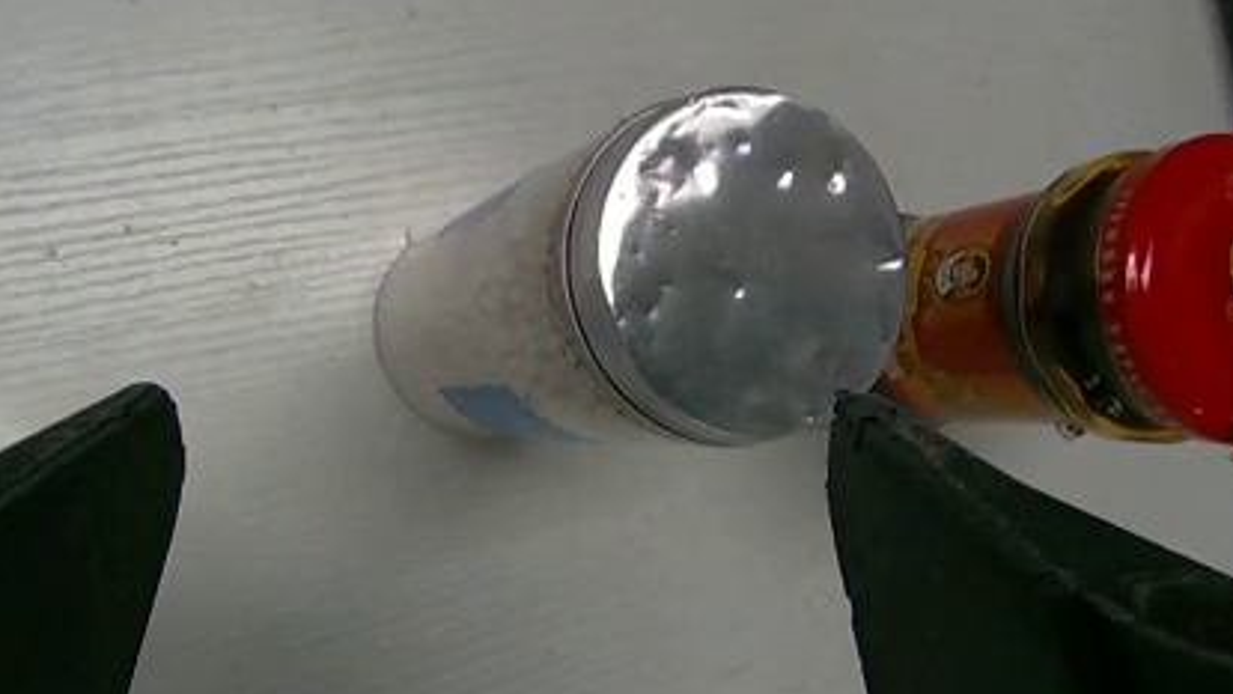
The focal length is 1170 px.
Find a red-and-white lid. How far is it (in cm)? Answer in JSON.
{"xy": [1228, 302], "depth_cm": 23.9}
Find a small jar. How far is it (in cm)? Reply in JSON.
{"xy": [1163, 296], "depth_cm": 23.4}
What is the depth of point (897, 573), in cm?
11.9
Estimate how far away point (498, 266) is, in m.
0.219
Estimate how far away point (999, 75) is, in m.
0.397
